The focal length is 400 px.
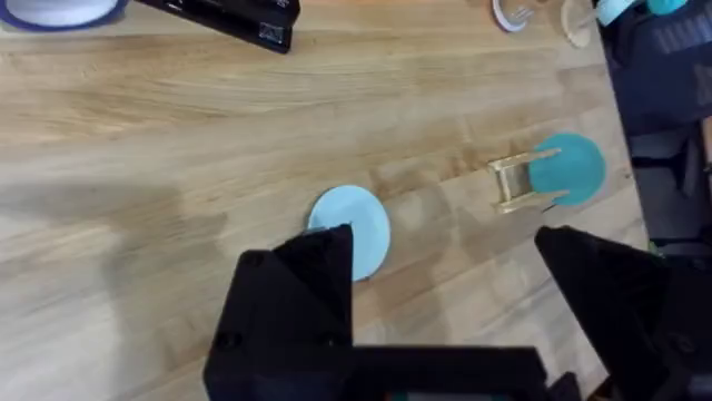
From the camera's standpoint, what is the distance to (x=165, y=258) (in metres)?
0.384

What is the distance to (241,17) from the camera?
432 millimetres

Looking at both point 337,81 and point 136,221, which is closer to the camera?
point 136,221

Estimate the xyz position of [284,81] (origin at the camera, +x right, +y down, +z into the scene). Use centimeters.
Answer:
(-8.0, -14.3, 47.2)

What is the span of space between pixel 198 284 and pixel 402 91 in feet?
1.196

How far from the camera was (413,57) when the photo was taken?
0.586 m

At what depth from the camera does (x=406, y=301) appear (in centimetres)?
52.9

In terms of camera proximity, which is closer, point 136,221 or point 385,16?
point 136,221

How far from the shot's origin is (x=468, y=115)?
2.081ft

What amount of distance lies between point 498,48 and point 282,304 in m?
0.674

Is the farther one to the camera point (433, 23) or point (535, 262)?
point (535, 262)

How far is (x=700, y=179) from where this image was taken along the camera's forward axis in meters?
1.610

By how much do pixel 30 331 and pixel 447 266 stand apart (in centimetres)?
46.7

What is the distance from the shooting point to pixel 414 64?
0.586 meters

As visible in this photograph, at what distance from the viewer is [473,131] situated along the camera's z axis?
636 mm

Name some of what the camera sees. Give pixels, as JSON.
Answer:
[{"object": "light blue plate", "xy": [355, 226]}]

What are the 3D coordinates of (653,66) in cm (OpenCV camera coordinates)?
(99.7, -45.8, 134.1)

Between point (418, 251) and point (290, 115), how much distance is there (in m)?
0.245
